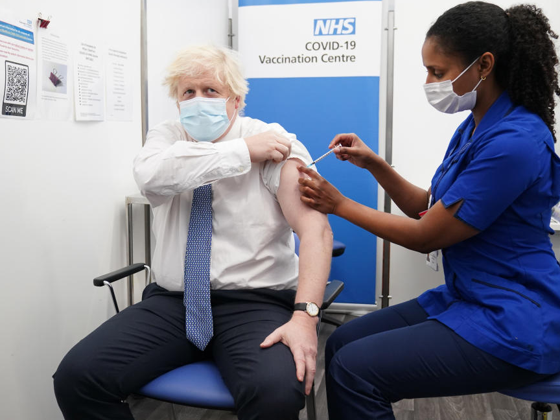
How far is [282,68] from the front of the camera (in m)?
3.19

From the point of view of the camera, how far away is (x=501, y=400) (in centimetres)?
236

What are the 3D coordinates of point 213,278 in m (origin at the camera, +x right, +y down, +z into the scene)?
(-0.19, 0.20, 1.43)

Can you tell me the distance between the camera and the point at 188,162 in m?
1.39

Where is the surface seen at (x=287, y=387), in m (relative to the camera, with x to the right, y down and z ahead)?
(0.02, 0.41, 1.15)

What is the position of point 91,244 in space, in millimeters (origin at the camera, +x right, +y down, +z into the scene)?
(-769, 142, 2036)

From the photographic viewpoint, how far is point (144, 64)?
2379 millimetres

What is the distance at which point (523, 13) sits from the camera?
1227mm

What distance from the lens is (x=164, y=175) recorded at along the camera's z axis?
1.40 metres

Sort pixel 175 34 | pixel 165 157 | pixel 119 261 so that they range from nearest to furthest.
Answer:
1. pixel 165 157
2. pixel 119 261
3. pixel 175 34

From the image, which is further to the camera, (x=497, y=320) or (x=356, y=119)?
(x=356, y=119)

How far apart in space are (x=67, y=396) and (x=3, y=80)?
3.16ft

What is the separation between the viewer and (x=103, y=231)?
2113mm

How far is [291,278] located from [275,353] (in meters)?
0.35

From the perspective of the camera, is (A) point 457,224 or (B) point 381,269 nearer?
(A) point 457,224

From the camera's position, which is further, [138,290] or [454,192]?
[138,290]

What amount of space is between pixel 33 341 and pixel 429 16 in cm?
277

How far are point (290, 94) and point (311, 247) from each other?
2.00m

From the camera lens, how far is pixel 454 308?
4.15 ft

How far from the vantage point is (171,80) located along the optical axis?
1.57 m

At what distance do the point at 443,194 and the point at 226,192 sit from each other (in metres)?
0.62

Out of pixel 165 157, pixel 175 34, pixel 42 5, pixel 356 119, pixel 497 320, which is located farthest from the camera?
pixel 356 119

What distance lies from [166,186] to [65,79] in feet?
2.46
